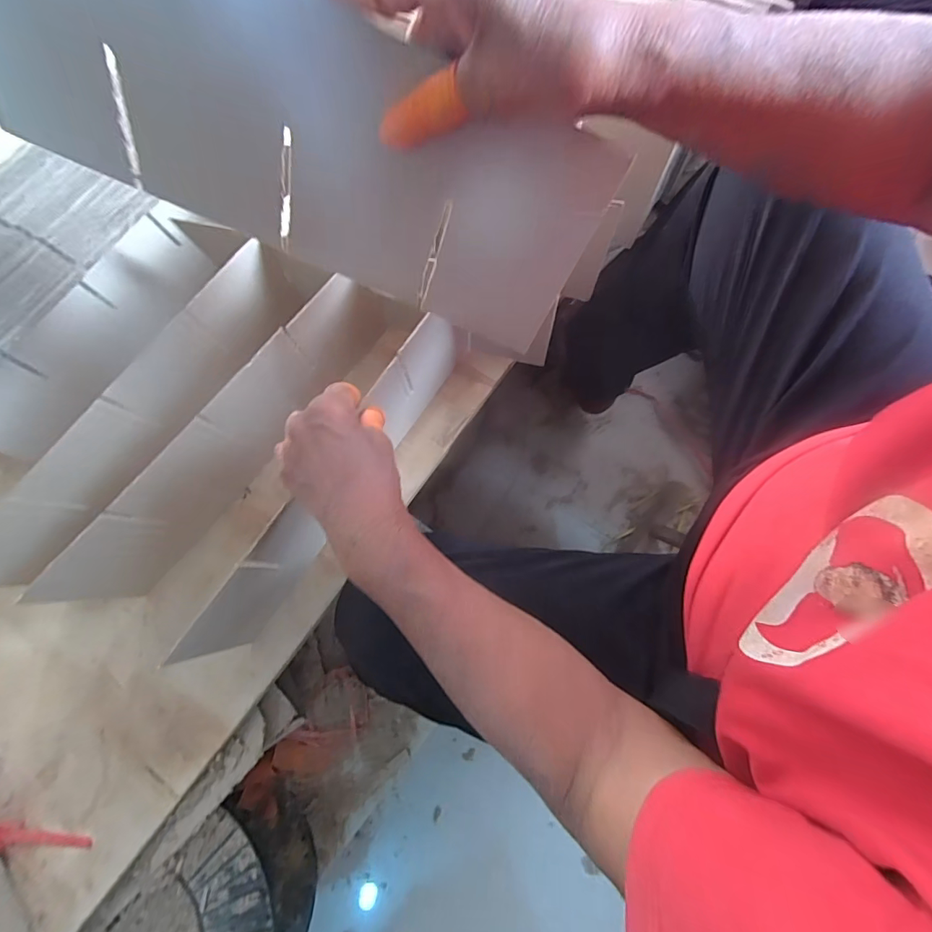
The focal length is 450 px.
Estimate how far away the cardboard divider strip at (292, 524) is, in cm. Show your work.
Opposite edges: (450, 325), (196, 658)
True size: about 37.1 cm
Size in pixels = sqrt((450 - 196)^2 + (658 - 325)^2) = 419 px
Distance from the camera = focal length * true size / size in pixels = 450 * 37.1 / 419 = 39.8 cm
